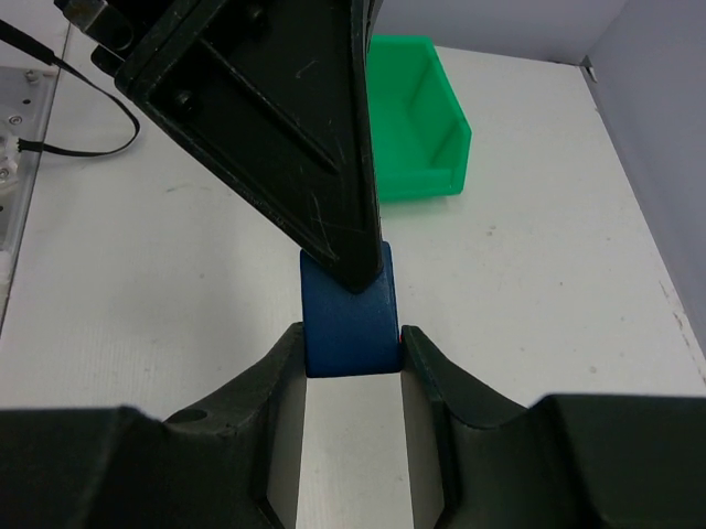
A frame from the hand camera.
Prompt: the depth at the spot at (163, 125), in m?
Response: 0.116 metres.

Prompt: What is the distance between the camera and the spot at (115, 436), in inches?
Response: 1.4 inches.

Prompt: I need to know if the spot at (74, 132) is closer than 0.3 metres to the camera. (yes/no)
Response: No.

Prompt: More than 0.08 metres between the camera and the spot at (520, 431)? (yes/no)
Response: No.

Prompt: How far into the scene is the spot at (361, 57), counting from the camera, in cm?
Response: 12.3 centimetres.

